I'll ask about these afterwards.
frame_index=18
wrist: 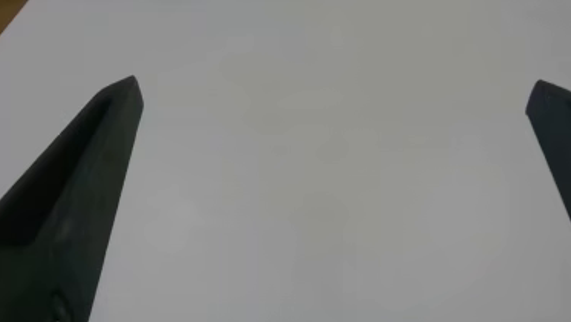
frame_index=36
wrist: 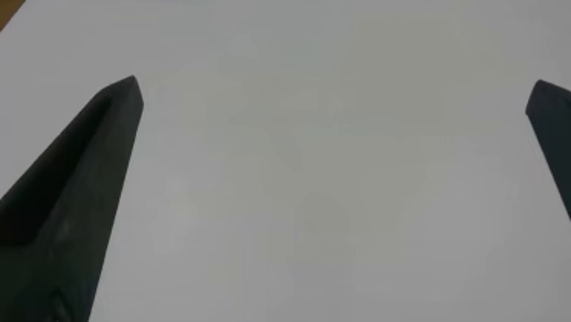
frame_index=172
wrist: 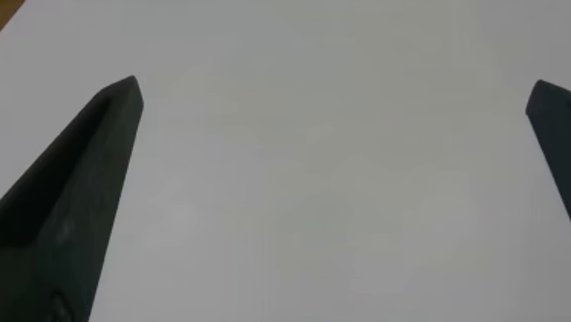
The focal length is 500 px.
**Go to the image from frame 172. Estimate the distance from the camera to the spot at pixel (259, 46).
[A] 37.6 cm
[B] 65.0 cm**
A

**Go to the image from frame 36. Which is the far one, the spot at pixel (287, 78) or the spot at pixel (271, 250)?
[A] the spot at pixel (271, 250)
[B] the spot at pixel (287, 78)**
B

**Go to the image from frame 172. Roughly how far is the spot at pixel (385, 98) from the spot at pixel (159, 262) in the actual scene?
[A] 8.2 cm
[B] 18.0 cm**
B

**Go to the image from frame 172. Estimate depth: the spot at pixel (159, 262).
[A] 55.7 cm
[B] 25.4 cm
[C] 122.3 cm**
B

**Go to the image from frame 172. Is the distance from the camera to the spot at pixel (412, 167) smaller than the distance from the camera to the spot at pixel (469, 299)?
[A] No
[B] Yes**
A

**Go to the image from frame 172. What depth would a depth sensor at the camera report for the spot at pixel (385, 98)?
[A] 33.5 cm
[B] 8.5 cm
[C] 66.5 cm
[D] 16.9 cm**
A

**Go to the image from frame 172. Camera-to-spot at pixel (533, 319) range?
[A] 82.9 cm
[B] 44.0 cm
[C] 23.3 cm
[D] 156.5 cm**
C

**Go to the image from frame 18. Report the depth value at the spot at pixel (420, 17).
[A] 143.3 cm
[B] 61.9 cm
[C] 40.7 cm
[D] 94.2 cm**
C

